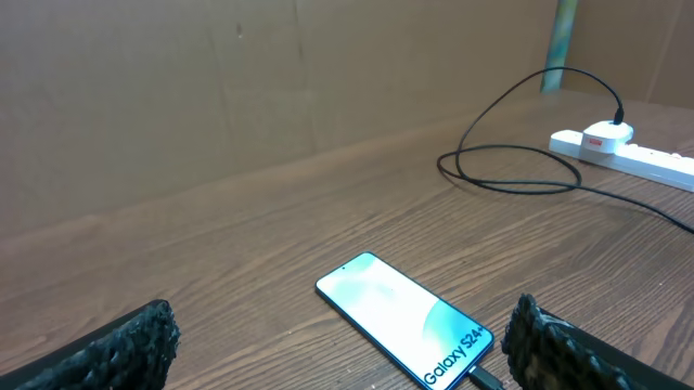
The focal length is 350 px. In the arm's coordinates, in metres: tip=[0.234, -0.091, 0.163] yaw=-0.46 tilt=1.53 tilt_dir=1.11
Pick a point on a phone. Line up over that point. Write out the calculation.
Phone: pixel (435, 341)
Where the gripper would land: below the picture
Error right in the picture ≈ 0.060 m
Error up in the picture ≈ 0.124 m
Picture right, in the arm's axes = (cos(yaw), sin(yaw)) = (cos(-0.46), sin(-0.46)) = (0.896, -0.444)
Picture up, in the arm's axes = (-sin(yaw), cos(yaw)) = (0.444, 0.896)
Move = error right * picture right + error up * picture up = 0.060 * (0.896, -0.444) + 0.124 * (0.444, 0.896) = (0.109, 0.084) m
Target = tip + move = (0.234, -0.091) + (0.109, 0.084) = (0.343, -0.007) m
Length of the move = sqrt(0.109^2 + 0.084^2) = 0.138 m
Lined up to begin with (within 0.02 m)? 0.138 >= 0.02, so no
